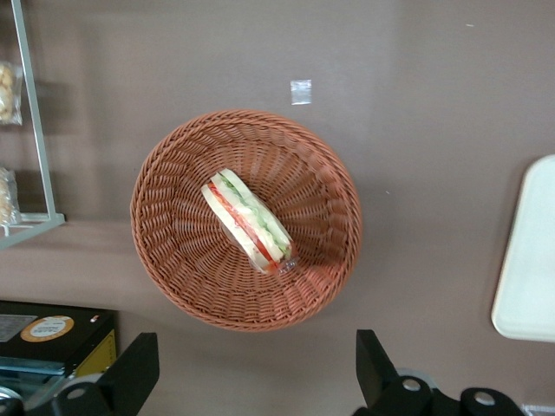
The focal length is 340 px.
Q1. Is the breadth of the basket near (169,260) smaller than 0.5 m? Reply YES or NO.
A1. YES

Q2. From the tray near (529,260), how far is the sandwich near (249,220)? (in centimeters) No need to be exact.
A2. 39 cm

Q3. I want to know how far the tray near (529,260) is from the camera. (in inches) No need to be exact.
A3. 18 in

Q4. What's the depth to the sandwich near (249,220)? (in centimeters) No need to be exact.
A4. 38 cm

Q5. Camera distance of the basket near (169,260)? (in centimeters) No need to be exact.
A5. 47 cm

